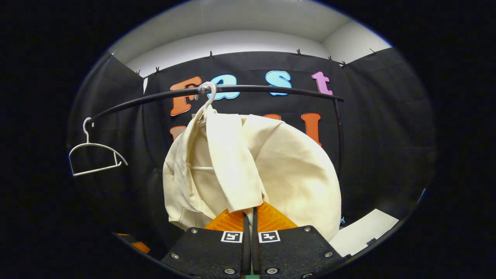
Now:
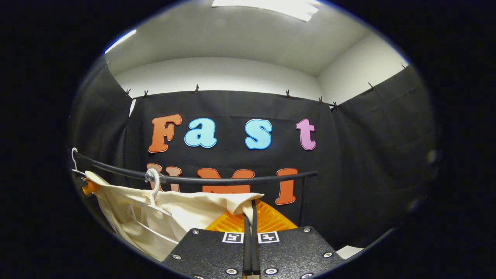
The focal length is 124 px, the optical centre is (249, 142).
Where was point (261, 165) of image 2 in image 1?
[286, 109]
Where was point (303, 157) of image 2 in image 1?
[323, 103]
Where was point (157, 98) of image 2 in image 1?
[171, 69]
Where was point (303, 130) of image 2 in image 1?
[319, 80]
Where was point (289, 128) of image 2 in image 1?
[306, 78]
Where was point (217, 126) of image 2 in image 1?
[238, 79]
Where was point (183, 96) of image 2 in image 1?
[198, 62]
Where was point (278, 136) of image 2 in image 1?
[297, 84]
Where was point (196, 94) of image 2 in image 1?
[211, 58]
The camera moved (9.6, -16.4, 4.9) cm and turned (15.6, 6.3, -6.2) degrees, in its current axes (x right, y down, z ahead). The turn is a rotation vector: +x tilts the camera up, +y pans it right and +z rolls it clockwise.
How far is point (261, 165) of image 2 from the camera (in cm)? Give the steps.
Same point in image 1: (286, 109)
Lens distortion: too large to triangulate
Estimated depth: about 76.9 cm
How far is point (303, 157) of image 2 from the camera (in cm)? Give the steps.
Same point in image 1: (323, 103)
Lens distortion: too large to triangulate
Estimated depth: about 81.7 cm
